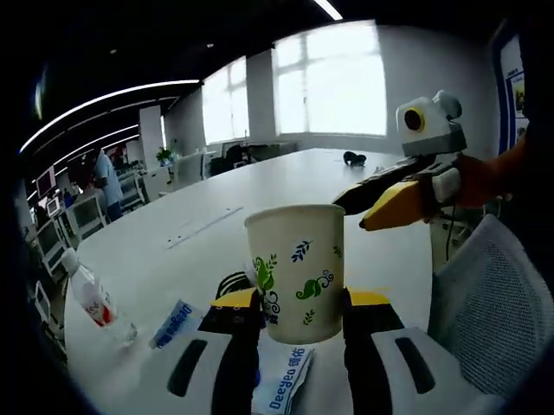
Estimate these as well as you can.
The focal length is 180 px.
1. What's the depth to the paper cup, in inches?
Roughly 3.6 inches from the viewpoint.
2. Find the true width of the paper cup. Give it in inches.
2.1 inches wide.
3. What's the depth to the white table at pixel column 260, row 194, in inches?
Roughly 27.6 inches.
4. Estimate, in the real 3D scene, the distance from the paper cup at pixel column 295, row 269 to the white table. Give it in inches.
Around 24.9 inches, point to point.
